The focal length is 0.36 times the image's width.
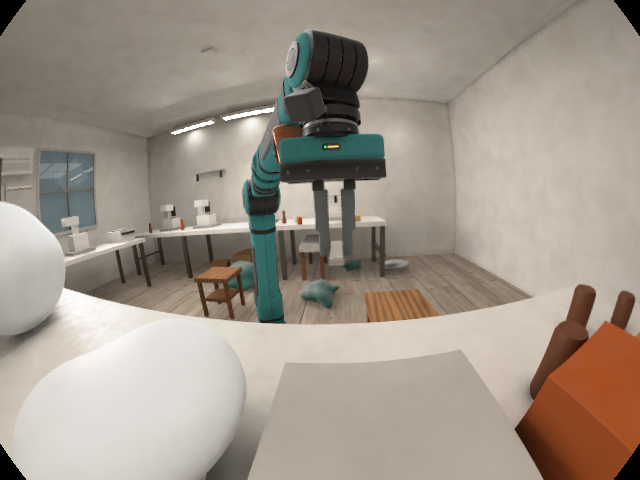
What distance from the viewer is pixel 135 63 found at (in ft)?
5.19

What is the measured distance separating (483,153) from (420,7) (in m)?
2.51

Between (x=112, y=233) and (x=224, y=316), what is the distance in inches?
102.28

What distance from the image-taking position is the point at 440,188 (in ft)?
13.42

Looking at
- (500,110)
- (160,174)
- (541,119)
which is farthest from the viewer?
(160,174)

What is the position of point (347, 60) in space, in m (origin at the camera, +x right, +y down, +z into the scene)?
(0.030, -0.193, 0.192)

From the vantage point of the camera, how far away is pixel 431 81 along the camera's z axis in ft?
9.64

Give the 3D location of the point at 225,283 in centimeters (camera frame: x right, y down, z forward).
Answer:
(-96.2, 44.3, 216.3)

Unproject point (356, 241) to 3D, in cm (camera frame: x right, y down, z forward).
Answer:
(71.2, 2.9, 441.8)

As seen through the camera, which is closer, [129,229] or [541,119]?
[541,119]

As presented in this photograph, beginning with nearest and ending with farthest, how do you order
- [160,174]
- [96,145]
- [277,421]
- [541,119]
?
1. [277,421]
2. [541,119]
3. [96,145]
4. [160,174]

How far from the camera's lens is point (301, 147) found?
0.22 m

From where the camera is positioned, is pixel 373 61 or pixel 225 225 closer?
pixel 373 61

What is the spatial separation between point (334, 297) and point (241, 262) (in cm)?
171.2

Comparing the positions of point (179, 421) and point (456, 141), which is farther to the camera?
point (456, 141)

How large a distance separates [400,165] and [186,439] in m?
4.59

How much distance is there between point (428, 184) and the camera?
13.445ft

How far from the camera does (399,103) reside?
12.572 ft

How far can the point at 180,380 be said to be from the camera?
0.20m

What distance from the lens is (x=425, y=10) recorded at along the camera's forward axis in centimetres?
131.7

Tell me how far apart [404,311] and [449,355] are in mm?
1162

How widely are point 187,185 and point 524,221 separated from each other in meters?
6.20

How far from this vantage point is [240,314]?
2375 millimetres
